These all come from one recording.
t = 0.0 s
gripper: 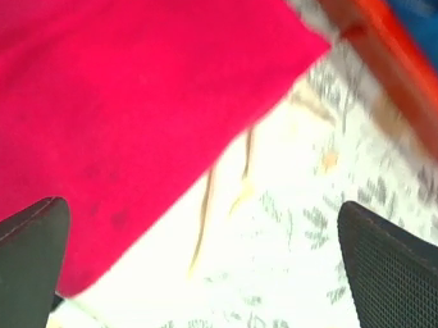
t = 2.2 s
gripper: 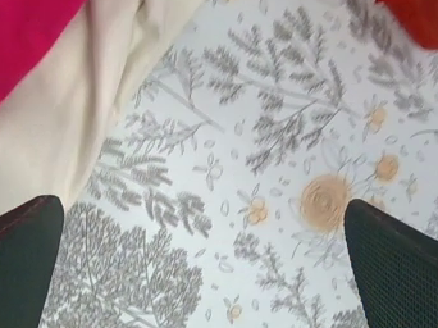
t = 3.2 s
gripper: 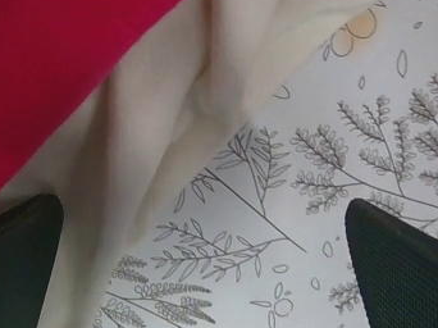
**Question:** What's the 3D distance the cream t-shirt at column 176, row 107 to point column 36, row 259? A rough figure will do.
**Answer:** 6 cm

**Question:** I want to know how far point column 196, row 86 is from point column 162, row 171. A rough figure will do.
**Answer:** 3 cm

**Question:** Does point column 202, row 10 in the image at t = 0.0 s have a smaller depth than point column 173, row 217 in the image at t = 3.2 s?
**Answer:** no

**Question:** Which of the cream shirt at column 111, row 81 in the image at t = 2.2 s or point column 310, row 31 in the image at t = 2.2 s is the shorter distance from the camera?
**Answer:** the cream shirt at column 111, row 81 in the image at t = 2.2 s

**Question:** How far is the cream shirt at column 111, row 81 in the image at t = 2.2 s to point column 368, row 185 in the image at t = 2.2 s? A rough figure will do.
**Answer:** 20 cm

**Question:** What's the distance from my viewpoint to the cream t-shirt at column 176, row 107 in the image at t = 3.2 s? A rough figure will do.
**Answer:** 15 cm

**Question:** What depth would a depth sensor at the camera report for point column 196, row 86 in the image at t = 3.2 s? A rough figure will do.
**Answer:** 15 cm

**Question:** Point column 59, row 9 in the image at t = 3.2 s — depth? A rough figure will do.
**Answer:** 10 cm

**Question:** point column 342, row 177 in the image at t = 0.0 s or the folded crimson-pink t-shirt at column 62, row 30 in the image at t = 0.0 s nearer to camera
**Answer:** the folded crimson-pink t-shirt at column 62, row 30 in the image at t = 0.0 s

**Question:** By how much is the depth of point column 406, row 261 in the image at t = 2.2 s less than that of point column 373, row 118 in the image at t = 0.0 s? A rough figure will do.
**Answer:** 29 cm

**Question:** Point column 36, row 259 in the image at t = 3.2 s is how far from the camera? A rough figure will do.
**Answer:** 13 cm

